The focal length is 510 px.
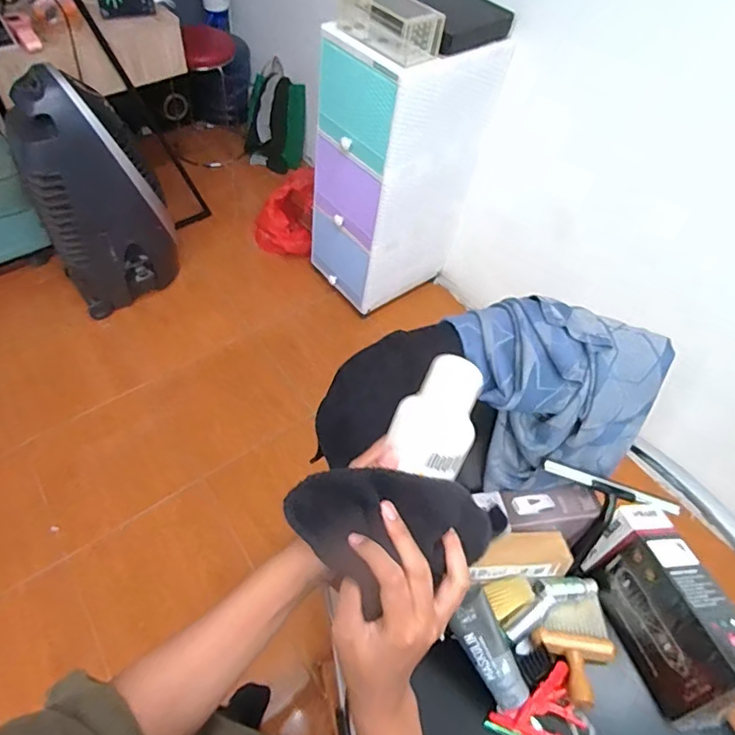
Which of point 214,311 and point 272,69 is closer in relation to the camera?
point 214,311

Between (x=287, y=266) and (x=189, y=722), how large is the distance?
190.6cm

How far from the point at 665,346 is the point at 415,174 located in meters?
0.967

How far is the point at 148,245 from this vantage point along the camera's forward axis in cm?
170.5

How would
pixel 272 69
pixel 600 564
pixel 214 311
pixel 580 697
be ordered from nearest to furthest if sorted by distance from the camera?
1. pixel 580 697
2. pixel 600 564
3. pixel 214 311
4. pixel 272 69

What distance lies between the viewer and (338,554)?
356 mm

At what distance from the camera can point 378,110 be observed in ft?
4.260

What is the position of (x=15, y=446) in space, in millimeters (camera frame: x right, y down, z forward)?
(-1137, 251, 1548)

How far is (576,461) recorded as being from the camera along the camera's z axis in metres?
0.827

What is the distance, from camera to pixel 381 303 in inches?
79.44

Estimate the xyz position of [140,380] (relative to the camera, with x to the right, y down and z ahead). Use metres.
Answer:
(-0.825, 0.041, 1.763)

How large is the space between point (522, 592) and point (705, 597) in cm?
23.7

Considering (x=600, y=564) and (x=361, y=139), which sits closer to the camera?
(x=600, y=564)

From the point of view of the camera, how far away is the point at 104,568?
139.9cm

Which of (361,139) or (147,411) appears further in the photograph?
(147,411)

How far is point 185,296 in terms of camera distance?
1985mm

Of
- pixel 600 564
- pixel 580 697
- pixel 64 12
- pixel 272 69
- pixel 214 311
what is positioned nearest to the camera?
pixel 580 697

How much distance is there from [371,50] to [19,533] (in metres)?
1.668

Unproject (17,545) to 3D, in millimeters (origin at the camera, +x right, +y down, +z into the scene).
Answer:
(-1020, 512, 1410)

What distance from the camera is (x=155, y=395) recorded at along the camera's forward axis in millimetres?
1749

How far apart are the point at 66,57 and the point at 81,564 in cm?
153.3

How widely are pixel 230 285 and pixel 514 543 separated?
159.4cm

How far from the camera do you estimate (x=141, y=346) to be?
72.25 inches
